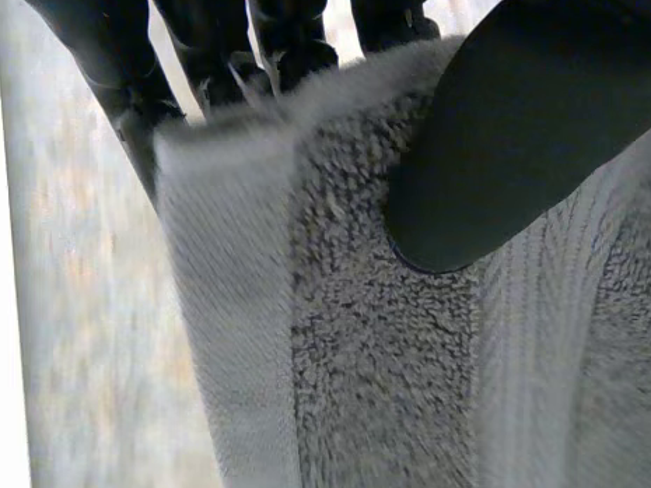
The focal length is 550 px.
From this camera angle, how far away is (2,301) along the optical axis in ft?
2.04

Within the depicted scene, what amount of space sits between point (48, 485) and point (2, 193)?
325 millimetres

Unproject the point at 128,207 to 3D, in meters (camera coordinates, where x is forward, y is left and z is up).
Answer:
(0.653, 0.226, 0.042)

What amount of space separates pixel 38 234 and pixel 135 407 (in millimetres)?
228

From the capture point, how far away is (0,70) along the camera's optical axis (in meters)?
0.69

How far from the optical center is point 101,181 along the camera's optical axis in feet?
2.17

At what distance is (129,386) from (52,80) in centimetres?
37.8

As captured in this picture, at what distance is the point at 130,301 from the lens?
0.63 metres

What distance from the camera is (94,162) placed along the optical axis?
66.5cm

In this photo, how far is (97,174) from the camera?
66.2 cm

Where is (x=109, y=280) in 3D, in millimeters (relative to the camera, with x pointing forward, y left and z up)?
(638, 242, -42)

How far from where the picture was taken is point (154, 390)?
61.2cm

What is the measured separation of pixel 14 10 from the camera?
710 mm

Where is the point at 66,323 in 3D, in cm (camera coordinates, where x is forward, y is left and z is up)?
(63.0, 28.7, -8.9)

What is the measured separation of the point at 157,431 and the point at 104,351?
0.349ft

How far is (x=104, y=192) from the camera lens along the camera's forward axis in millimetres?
657

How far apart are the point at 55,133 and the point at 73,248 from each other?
142 mm

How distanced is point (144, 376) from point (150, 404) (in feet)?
0.10
